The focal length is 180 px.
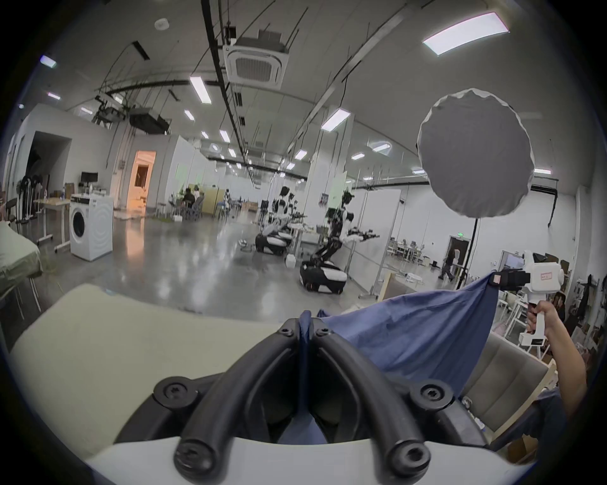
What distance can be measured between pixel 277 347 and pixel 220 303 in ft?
6.58

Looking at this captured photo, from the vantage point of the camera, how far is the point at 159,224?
4193mm

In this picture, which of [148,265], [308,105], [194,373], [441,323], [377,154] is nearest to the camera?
[441,323]

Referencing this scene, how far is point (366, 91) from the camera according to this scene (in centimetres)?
372.2

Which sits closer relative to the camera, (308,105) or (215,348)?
(215,348)

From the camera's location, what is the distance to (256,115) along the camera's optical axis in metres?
5.67

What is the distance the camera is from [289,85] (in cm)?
419.3

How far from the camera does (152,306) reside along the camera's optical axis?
2.299ft

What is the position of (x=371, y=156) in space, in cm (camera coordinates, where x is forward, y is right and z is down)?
(685.0, 295.6, -375.8)

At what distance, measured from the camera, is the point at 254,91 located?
4553 mm

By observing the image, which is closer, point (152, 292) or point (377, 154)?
point (152, 292)

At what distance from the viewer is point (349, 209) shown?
2.67m

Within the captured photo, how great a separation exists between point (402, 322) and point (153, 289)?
7.447 feet

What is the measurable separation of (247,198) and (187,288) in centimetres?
559.8

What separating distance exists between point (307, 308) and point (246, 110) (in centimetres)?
708.7

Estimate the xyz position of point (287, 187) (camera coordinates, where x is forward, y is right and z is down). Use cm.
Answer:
(408.6, -38.6, -132.1)

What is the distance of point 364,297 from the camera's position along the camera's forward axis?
2.69 m

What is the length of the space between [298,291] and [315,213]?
390.2 centimetres

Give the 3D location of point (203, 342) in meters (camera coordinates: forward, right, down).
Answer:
(0.636, -0.444, 0.438)

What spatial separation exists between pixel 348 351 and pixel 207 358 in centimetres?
75.6

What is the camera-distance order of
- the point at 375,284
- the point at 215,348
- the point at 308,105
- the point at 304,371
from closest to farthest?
the point at 304,371 < the point at 215,348 < the point at 375,284 < the point at 308,105

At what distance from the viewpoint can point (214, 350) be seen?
0.61 meters

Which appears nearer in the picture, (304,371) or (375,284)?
(304,371)
